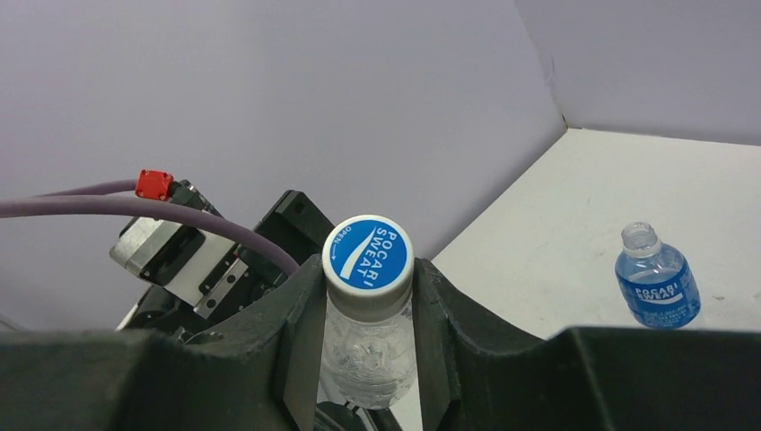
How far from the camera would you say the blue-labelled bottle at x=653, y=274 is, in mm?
approximately 364 millimeters
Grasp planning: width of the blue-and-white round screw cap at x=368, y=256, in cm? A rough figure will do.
approximately 3 centimeters
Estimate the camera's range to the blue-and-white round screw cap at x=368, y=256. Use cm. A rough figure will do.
approximately 12 centimeters
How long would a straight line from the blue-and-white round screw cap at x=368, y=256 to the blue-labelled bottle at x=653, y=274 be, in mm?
approximately 359 millimeters
